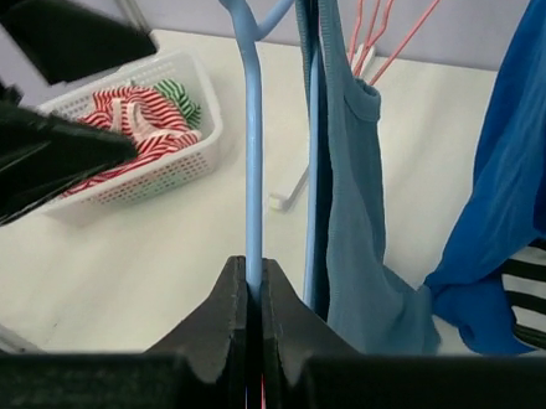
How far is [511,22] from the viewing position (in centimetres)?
73.0

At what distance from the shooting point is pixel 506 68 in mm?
576

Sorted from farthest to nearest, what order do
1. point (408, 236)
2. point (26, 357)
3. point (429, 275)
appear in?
point (408, 236)
point (429, 275)
point (26, 357)

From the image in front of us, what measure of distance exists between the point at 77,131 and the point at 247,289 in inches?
5.15

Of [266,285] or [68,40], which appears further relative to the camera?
[68,40]

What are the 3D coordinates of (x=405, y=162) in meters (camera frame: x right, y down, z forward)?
(0.201, -0.063, 0.745)

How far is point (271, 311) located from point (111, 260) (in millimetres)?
724

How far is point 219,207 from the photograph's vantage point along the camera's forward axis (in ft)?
2.555

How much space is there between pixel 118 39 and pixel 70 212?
0.561m

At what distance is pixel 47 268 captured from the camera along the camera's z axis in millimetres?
792

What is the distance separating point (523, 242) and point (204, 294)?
1.363ft

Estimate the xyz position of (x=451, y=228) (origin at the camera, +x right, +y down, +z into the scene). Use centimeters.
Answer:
(24.2, 3.3, 66.8)

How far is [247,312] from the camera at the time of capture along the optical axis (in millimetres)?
100

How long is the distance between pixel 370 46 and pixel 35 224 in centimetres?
67.8

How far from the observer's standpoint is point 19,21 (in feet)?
0.861

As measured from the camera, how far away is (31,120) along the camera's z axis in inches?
7.78

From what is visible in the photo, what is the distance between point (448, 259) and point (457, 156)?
0.192 metres

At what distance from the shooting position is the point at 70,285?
0.761 metres

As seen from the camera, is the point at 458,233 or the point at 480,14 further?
the point at 480,14

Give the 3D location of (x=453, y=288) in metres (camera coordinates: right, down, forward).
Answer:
(0.220, 0.102, 0.597)

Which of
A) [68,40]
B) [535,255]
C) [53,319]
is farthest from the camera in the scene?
[53,319]

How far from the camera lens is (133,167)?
2.432ft

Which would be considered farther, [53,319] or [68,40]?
[53,319]
